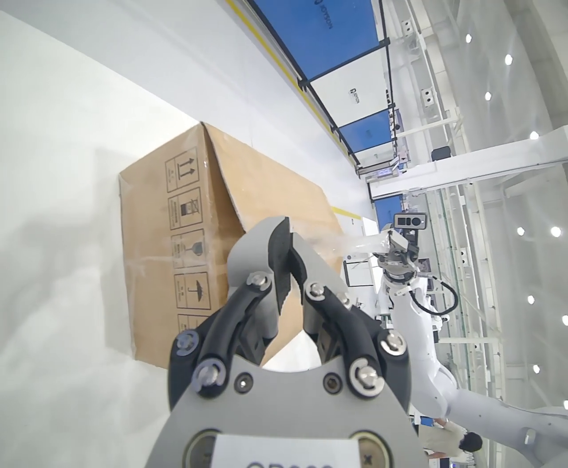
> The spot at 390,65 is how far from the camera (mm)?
Roughly 2554 mm.
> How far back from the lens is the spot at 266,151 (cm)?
Roughly 178.6 cm.
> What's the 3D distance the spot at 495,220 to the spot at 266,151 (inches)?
Roughly 242.6 in.
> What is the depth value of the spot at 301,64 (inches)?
Roughly 95.0 in.
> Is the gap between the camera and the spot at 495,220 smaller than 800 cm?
Yes.
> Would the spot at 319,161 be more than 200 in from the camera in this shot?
No.
